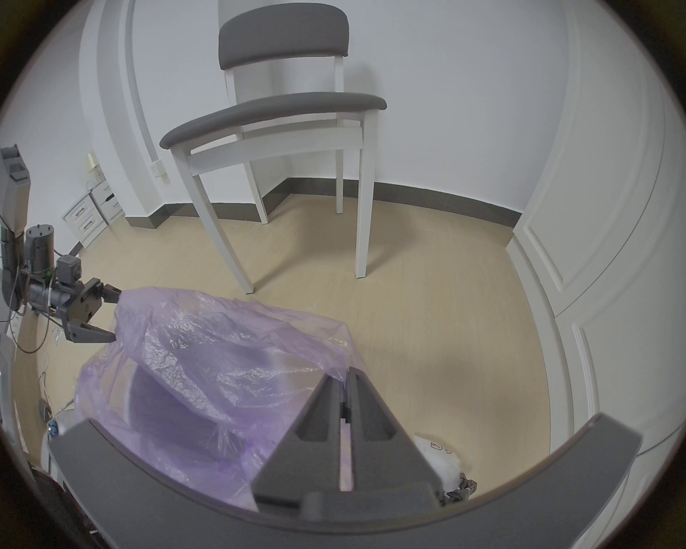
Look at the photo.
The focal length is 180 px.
Which sits in front relative to the camera, the spot at x=495, y=348 or the spot at x=309, y=241?
Answer: The spot at x=495, y=348.
What distance is the spot at x=336, y=122 from the camera at?
Answer: ~51.0 cm.
What's the camera depth reading for the spot at x=203, y=234?
Answer: ~72.9 cm.
If you measured from the camera, would the spot at x=308, y=175 or the spot at x=459, y=299 be closer?
Answer: The spot at x=459, y=299.
